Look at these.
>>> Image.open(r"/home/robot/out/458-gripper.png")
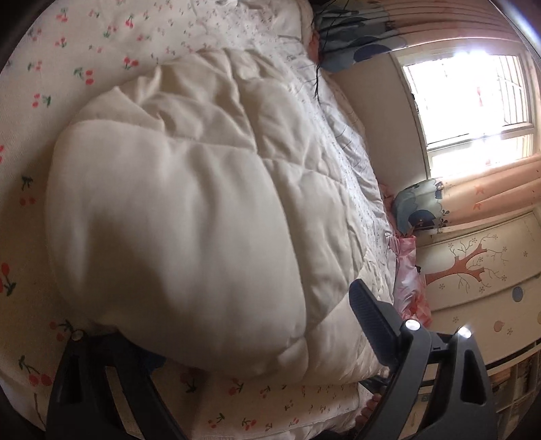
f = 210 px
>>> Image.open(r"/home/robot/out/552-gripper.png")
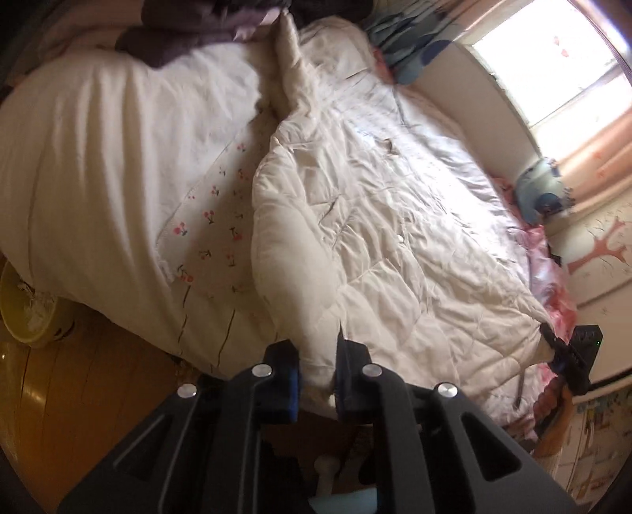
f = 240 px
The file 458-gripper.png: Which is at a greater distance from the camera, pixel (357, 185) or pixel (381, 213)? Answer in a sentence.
It's pixel (381, 213).
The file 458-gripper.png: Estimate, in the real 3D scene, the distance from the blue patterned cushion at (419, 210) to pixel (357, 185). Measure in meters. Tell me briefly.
Best guess: 0.824 m.
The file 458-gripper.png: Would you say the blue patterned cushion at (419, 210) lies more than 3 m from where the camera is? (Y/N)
N
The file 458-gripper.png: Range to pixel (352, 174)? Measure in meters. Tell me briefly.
Estimated at 0.760 m.
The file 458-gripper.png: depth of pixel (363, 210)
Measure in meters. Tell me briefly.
0.756 m from the camera.
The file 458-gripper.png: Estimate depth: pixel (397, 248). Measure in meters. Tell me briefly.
Looks like 1.069 m.
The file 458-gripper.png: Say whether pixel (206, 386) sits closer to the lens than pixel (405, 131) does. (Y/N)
Y
